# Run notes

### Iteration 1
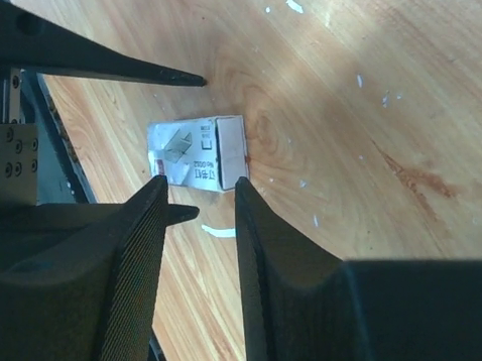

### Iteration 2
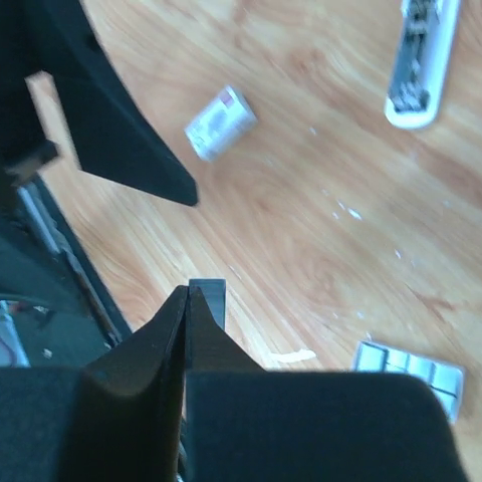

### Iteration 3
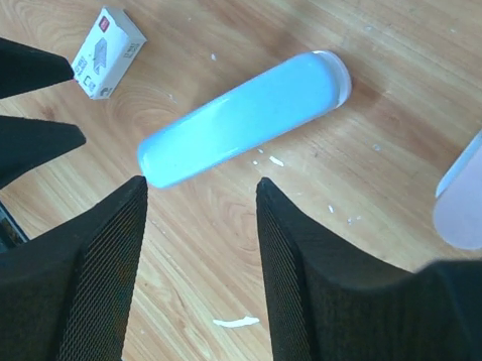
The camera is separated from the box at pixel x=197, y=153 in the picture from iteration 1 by 18.5 centimetres.
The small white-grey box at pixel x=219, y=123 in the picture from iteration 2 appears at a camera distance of 34.8 centimetres.
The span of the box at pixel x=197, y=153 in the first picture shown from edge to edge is 3.0 centimetres.
